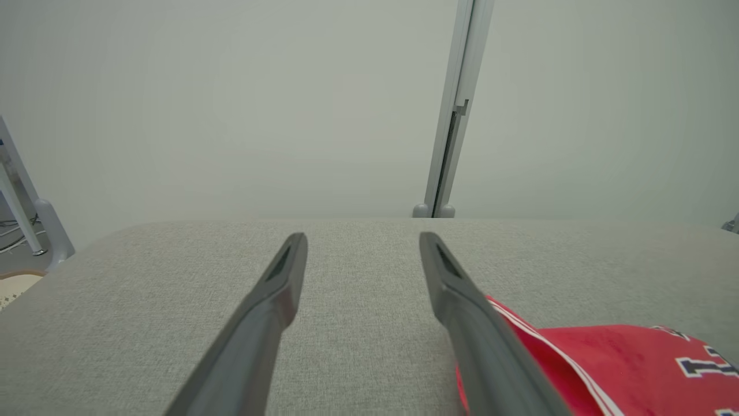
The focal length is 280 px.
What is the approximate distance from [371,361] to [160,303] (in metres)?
0.20

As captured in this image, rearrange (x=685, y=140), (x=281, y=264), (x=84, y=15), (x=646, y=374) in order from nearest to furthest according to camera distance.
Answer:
(x=281, y=264), (x=646, y=374), (x=84, y=15), (x=685, y=140)

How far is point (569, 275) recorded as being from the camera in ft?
1.01

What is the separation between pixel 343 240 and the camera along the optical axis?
14.16 inches

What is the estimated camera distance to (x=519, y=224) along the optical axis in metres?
0.43

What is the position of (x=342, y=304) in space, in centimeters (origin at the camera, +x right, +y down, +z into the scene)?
(-2.6, 7.7, 25.5)

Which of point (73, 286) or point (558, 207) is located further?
point (558, 207)

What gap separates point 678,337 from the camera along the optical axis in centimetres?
19.1

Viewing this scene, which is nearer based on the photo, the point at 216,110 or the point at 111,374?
the point at 111,374

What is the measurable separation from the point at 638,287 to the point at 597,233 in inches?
5.66

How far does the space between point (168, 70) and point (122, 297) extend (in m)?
0.54

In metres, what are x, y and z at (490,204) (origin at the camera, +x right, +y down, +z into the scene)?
(0.335, -0.042, 0.793)

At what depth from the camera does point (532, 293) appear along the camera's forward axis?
0.920 feet

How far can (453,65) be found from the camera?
2.038ft

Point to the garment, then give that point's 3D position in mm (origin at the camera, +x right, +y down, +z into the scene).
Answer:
(607, 364), at (159, 98, 183)

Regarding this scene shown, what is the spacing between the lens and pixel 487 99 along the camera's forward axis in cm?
65.6

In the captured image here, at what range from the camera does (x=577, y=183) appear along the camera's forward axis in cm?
77.4

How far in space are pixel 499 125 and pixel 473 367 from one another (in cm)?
73.5
